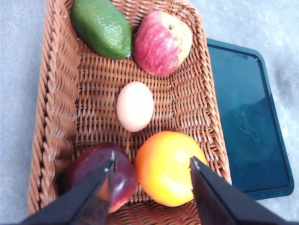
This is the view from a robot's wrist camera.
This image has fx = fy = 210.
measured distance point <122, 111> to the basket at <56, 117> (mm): 70
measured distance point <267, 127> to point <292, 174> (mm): 91
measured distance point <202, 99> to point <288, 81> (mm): 295
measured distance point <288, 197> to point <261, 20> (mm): 379
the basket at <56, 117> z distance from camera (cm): 19.1
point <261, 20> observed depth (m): 0.493
